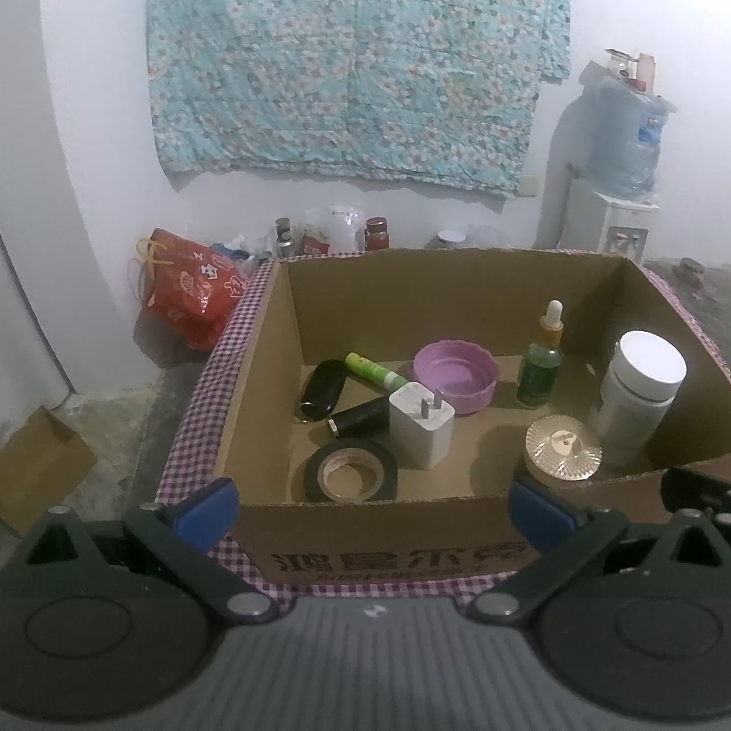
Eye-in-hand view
If every pixel's y is replaced by the image height minus y, which side of the white jar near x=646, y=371 does the white plug land on, right or left? left
To put the white jar dead centre, is aiming the camera a bit more to the right the correct fix? yes
Say someone nudges the dropper bottle near x=543, y=359 straight away from the middle of the picture. Would it slide left or right? right
If the white plug and the gold lid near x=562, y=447 swapped places, which one would move rightward in the picture, the gold lid or the white plug? the white plug
A card covers exactly one half of the image, left or right. Which half must it be if the gold lid is showing? left
